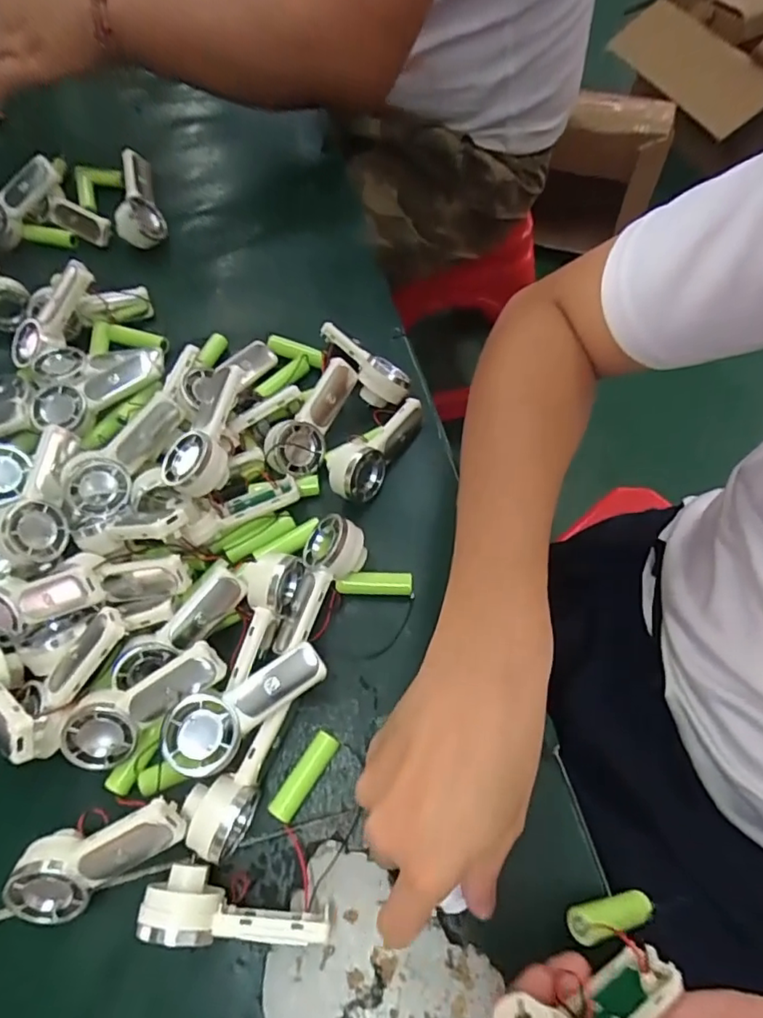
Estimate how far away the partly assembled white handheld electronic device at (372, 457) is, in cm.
40.8
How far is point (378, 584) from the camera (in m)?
0.360
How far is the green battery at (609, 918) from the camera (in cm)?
27.6
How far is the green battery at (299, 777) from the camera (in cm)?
31.7
